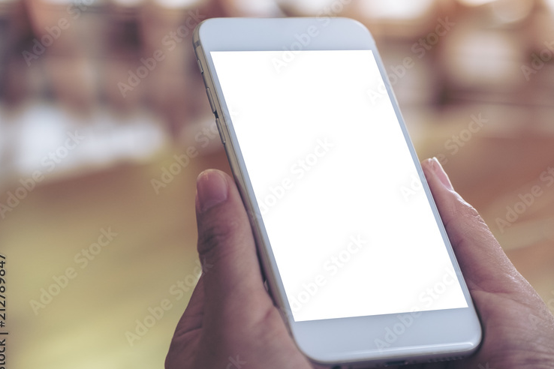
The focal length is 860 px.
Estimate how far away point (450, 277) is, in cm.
26.0
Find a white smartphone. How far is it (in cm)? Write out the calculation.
Position in the image: (335, 194)
Opposite edges: (254, 20), (413, 362)
Span in pixels = sqrt((413 - 254)**2 + (362 - 20)**2) = 377 px
Physical span ~ 11.5 cm
Distance from the camera = focal length * physical span / span in pixels = 860 * 11.5 / 377 = 26.2 cm
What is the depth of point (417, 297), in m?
0.254
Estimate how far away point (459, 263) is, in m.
0.269
